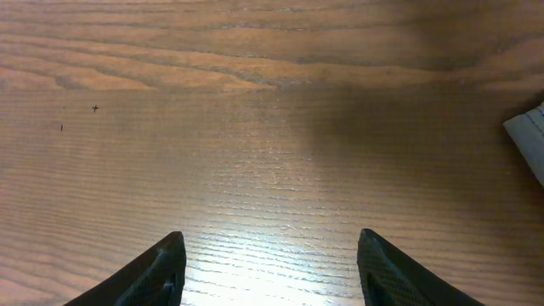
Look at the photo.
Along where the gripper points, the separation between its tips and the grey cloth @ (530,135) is 8.5 cm.
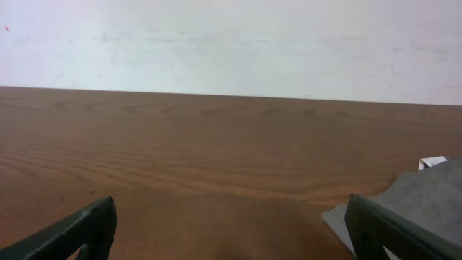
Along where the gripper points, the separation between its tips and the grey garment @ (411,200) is 15.4 cm.
